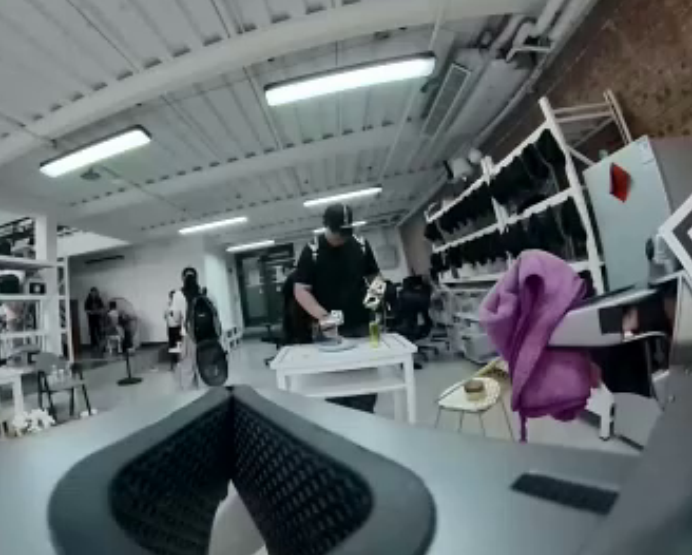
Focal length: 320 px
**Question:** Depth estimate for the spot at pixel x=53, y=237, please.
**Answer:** ~319.5 centimetres

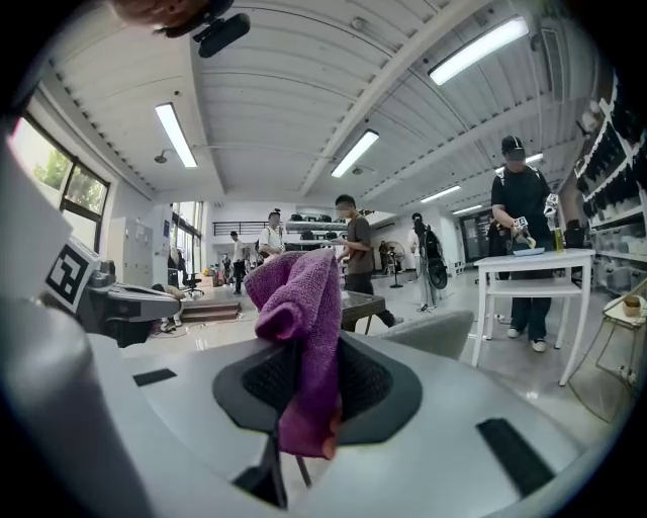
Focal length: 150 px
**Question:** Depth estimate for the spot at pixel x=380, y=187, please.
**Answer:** ~387.8 centimetres

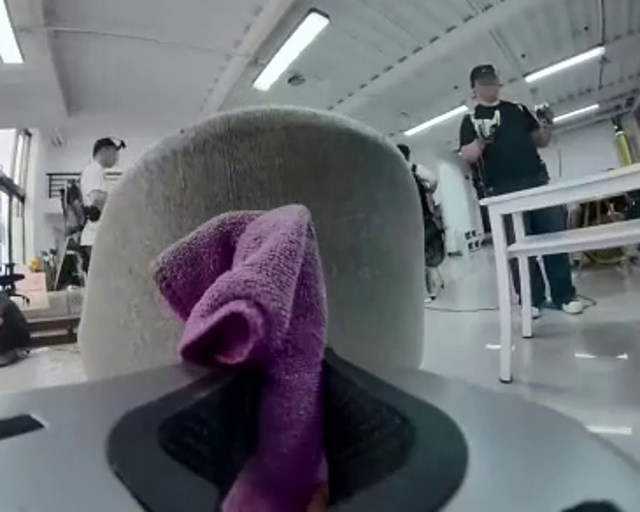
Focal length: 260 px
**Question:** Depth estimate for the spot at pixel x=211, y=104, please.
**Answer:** ~313.6 centimetres

